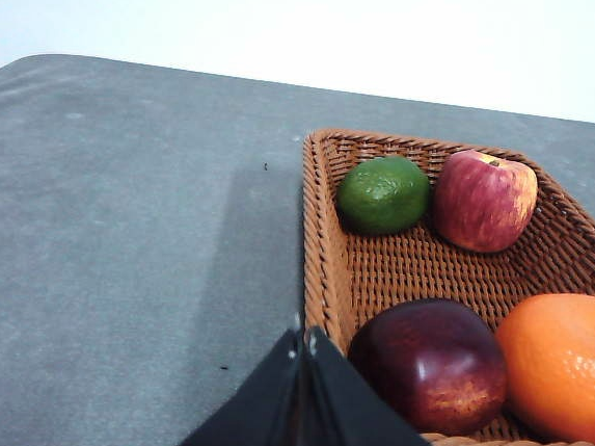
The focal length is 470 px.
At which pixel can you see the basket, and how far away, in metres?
[326, 261], 0.242 metres

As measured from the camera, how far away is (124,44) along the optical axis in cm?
69.3

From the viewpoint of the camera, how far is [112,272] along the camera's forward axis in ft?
1.03

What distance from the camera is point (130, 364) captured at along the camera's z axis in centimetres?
25.5

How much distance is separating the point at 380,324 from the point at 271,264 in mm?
142

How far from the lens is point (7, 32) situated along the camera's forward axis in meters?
0.69

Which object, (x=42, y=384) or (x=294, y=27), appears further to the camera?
(x=294, y=27)

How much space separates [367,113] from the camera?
25.61 inches

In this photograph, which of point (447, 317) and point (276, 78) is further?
point (276, 78)

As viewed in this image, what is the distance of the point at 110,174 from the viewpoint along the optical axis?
424 mm

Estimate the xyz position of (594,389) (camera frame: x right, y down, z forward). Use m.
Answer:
(0.124, 0.070, 0.195)

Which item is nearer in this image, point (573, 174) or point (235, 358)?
point (235, 358)

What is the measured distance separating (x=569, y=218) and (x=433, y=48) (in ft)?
1.43

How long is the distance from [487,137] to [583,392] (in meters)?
0.49

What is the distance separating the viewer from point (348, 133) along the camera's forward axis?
0.40 metres

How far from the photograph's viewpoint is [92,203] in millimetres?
382

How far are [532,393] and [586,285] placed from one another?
4.71 inches

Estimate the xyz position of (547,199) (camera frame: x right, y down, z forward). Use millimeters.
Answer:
(190, -18, 356)
